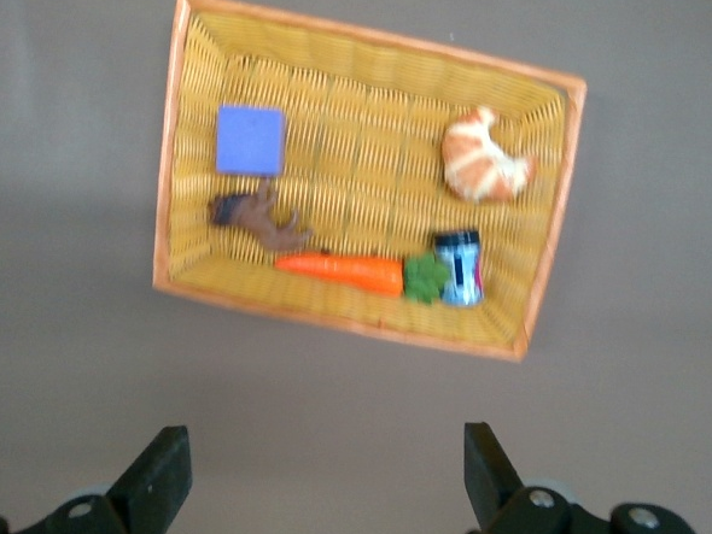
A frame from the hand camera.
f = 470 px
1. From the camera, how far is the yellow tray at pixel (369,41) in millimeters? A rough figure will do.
427 millimeters
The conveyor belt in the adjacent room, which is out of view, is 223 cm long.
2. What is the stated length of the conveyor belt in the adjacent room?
The conveyor belt is stated to be 223 cm long.
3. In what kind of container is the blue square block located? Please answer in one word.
Basket
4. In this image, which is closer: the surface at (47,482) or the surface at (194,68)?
the surface at (194,68)
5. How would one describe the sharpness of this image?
The image is somewhat soft and lacks fine detail.
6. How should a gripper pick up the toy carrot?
Gently, across its orange body.
